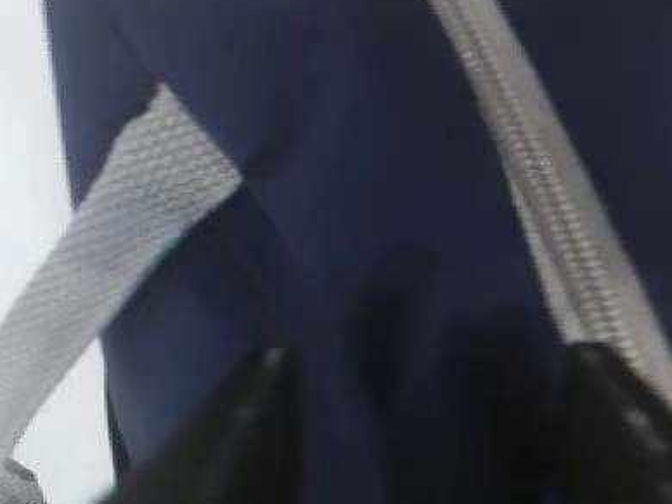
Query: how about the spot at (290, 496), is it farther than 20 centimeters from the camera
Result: no
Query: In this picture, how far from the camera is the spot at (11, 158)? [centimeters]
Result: 34.1
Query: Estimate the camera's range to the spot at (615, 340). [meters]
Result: 0.120
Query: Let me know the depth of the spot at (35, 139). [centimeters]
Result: 34.2
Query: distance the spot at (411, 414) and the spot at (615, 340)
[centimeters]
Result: 3.1
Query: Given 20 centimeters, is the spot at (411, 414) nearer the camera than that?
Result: yes
